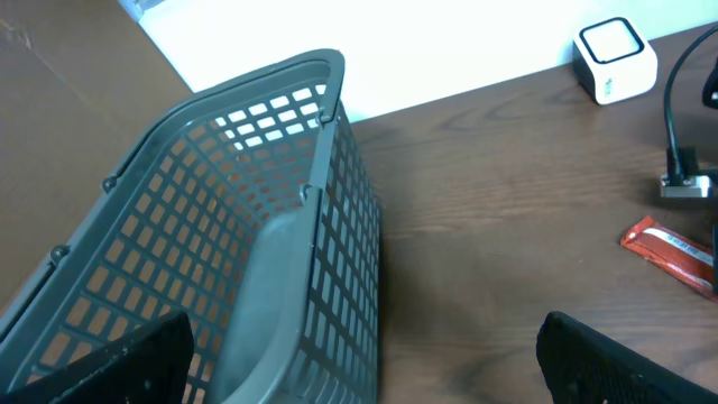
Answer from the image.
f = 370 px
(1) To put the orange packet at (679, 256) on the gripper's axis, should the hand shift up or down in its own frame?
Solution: down
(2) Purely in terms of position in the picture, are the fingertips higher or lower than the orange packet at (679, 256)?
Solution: lower
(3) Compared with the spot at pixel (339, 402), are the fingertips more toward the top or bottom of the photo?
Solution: top
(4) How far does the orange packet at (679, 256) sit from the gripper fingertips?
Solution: 17.7 in
